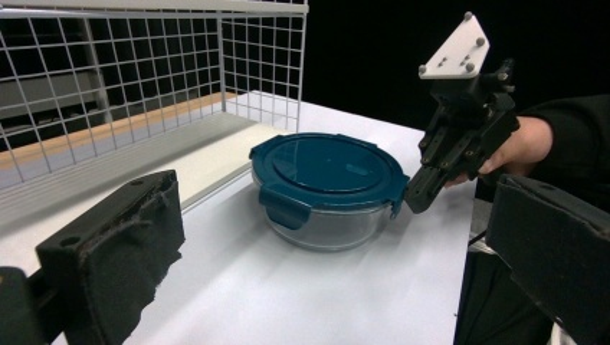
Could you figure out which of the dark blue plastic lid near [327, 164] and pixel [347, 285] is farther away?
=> the dark blue plastic lid near [327, 164]
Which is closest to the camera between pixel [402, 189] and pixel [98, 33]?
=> pixel [402, 189]
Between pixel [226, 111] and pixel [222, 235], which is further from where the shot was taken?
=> pixel [226, 111]
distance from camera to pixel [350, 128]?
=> 58.4 cm
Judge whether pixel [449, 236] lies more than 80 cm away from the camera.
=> no
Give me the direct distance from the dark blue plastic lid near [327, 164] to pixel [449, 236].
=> 15.2 cm
